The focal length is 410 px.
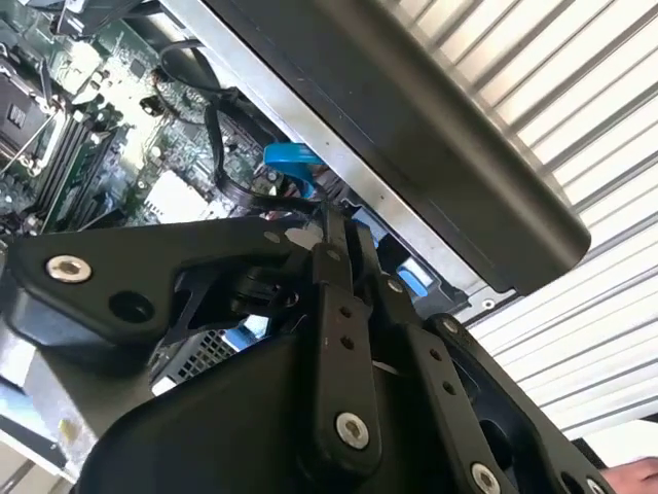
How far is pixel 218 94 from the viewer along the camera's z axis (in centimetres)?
30.7

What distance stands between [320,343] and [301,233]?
0.165 ft

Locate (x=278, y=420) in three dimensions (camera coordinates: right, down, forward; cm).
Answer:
(-0.8, 3.0, 6.9)

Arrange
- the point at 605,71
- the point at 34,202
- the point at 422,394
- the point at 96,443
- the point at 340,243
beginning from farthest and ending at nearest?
the point at 34,202, the point at 605,71, the point at 340,243, the point at 422,394, the point at 96,443

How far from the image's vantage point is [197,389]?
2.66 inches

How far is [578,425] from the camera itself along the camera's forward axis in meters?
0.391

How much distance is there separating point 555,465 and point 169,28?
344 mm

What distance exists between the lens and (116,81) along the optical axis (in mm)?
323

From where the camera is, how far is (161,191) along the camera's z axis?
357 mm

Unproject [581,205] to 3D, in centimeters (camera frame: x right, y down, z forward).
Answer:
(18.3, -2.9, 29.1)

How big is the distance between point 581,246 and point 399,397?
105 mm

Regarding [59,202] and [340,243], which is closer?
[340,243]

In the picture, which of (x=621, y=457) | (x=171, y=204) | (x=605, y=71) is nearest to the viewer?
(x=605, y=71)

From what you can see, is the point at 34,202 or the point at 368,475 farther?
the point at 34,202

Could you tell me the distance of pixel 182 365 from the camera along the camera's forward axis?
264mm

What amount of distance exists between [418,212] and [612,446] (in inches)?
22.19

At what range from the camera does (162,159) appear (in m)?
0.345

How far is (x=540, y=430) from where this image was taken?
88 mm

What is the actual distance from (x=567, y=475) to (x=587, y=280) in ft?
0.932

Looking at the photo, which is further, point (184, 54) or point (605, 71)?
point (184, 54)

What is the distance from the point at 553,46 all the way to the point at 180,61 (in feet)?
0.844

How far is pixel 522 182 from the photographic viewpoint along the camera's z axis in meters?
0.145

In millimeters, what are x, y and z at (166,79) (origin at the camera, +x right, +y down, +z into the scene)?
(-122, -125, 307)
